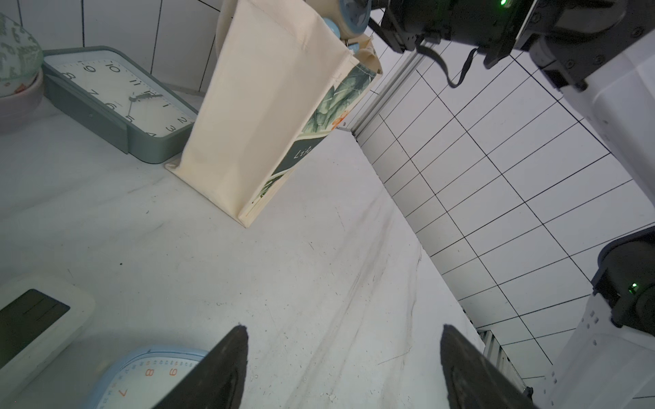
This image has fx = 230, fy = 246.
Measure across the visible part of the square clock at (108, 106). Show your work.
Real size ≈ 11.1 cm
Edges: (92, 131), (137, 64)
Apparent size = √((137 - 92)² + (131 - 64)²) = 81 px
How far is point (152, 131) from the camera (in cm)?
28.5
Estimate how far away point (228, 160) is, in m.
0.303
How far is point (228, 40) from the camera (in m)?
0.233
